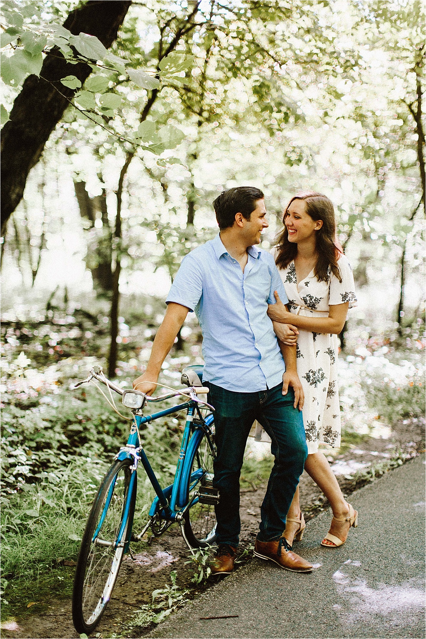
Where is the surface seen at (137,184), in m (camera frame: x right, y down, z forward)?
(-1.39, -2.48, 9.23)

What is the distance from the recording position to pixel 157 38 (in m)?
6.26

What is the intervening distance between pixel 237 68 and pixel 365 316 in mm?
9465

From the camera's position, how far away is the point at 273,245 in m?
3.40

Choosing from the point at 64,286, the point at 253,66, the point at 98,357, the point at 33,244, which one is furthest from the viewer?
the point at 33,244

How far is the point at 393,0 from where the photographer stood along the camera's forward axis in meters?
6.27

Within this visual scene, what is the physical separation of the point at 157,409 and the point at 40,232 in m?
8.63

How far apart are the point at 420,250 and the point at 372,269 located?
4301mm

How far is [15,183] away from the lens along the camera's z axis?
3973 mm

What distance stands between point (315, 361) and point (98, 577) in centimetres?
172

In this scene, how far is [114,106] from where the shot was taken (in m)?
2.64

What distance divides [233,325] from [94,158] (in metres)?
5.70

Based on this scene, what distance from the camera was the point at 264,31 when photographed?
6004 millimetres

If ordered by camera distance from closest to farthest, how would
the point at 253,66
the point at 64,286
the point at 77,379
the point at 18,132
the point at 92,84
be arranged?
the point at 92,84
the point at 18,132
the point at 253,66
the point at 77,379
the point at 64,286

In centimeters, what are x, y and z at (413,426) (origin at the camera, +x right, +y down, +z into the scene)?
(250, 133, 628)

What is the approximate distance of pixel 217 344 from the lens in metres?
2.89

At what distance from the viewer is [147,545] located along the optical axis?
3.38 meters

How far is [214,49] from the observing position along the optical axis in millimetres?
6164

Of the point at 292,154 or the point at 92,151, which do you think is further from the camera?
the point at 92,151

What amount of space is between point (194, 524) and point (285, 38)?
542 centimetres

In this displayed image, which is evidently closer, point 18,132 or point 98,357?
point 18,132

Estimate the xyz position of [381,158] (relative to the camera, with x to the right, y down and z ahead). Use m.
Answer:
(2.35, -2.23, 6.98)

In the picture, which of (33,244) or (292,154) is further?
(33,244)
